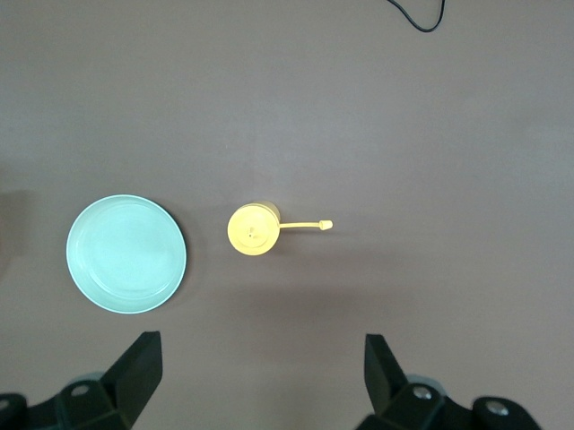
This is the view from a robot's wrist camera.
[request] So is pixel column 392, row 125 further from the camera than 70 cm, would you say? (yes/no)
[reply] No
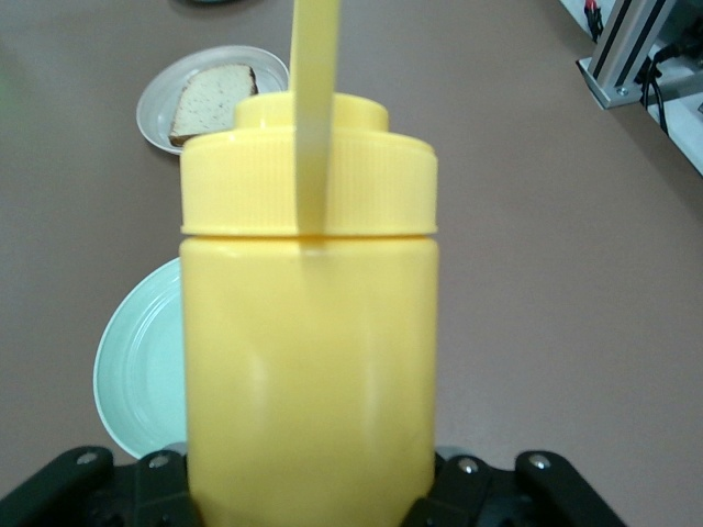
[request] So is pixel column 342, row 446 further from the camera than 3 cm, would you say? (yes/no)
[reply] Yes
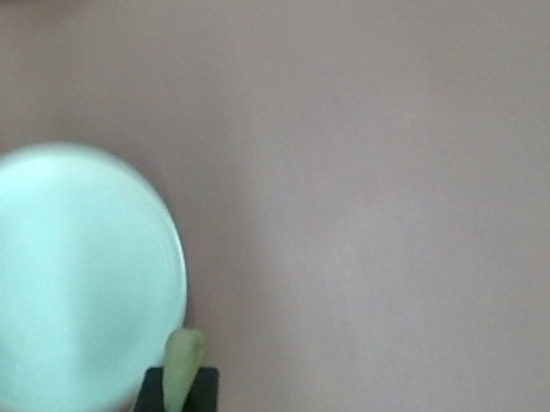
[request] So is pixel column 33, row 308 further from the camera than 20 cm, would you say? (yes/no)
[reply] Yes
